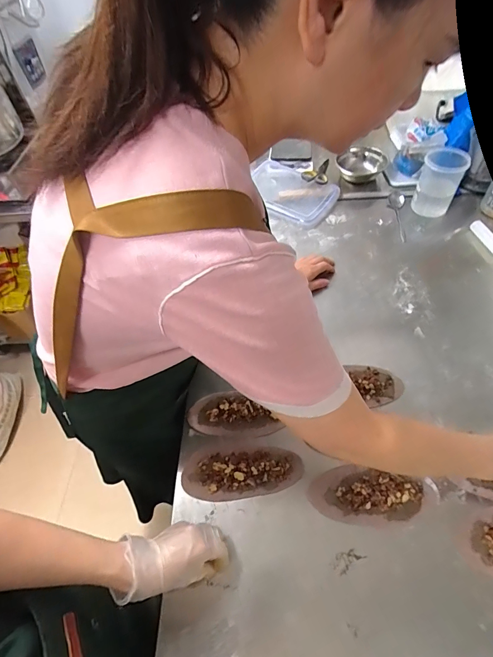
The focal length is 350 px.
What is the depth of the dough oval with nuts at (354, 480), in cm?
54.2
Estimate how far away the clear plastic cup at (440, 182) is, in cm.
88.5
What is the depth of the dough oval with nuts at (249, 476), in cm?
58.0
